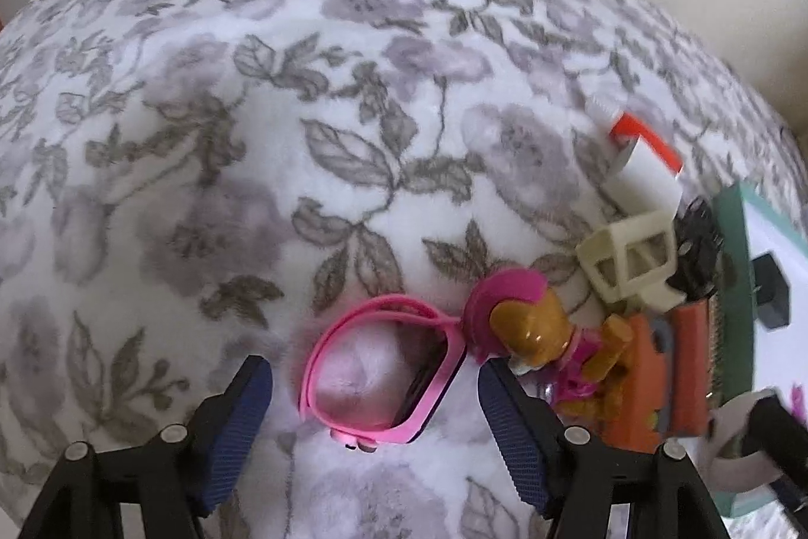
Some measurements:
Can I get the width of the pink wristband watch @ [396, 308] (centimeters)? Best guess: 5.1 centimeters.
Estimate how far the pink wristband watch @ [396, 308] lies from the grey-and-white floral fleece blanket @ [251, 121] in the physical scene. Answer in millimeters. Close to 120 millimeters.
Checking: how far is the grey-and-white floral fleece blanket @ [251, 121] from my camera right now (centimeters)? Its depth is about 17.1 centimeters.
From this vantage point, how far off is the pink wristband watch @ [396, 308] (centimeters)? That's 14.4 centimeters.
